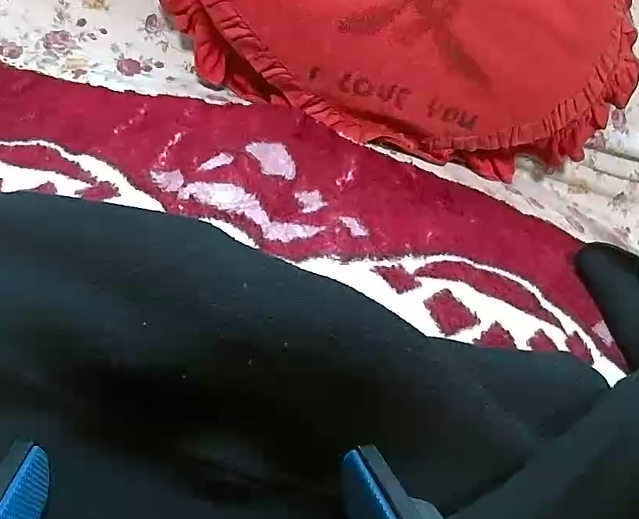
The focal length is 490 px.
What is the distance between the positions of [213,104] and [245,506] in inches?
9.56

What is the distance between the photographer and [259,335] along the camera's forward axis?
13.4 centimetres

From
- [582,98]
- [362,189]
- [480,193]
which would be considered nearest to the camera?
[362,189]

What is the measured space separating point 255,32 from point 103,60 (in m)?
0.151

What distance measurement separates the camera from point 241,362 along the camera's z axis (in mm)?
131

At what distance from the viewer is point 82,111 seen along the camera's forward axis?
0.265 m

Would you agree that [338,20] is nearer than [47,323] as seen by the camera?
No

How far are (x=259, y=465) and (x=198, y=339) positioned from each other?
40mm

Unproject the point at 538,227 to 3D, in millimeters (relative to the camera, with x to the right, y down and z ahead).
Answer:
(152, -26, 311)

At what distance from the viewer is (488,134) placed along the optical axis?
0.380 m

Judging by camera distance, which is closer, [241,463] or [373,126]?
[241,463]

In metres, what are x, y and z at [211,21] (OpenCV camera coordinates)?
(-0.075, -0.195, 0.356)

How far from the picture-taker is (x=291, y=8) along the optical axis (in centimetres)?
31.5

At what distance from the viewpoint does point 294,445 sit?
0.426 ft

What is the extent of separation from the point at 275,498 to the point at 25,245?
11.8 cm

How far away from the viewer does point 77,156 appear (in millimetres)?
228

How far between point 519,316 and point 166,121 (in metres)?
0.219

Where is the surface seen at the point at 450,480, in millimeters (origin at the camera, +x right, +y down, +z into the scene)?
(42, 62, 131)

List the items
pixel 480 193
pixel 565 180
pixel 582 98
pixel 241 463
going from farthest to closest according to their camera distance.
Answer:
pixel 565 180 > pixel 582 98 > pixel 480 193 > pixel 241 463

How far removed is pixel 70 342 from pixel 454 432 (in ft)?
0.390

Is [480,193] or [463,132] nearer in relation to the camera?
[480,193]

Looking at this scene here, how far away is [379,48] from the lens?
329 mm

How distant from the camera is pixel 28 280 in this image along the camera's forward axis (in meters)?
0.137
